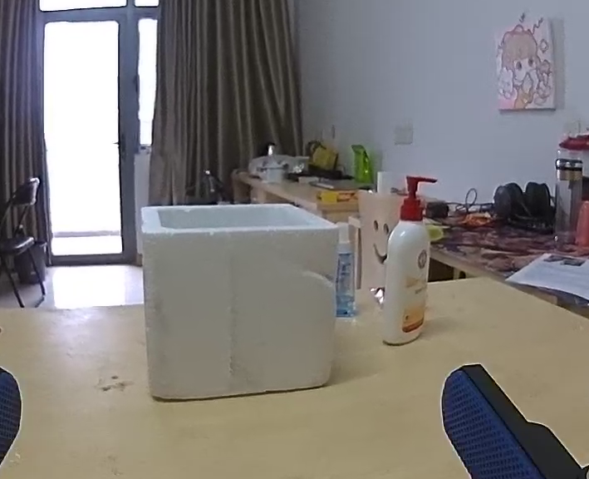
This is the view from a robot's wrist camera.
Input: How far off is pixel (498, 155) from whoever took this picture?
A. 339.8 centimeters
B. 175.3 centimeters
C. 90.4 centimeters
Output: B
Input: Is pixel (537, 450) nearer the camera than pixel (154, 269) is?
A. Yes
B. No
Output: A
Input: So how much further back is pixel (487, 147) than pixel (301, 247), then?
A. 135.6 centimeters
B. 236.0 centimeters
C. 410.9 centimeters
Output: A
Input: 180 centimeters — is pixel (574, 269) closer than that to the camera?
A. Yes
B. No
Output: A
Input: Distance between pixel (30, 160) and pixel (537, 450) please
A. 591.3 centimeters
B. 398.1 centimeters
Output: B
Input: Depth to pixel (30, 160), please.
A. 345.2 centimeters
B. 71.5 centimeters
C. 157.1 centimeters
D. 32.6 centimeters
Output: A
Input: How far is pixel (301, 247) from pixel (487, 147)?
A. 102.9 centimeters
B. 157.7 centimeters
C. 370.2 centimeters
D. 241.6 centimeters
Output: B
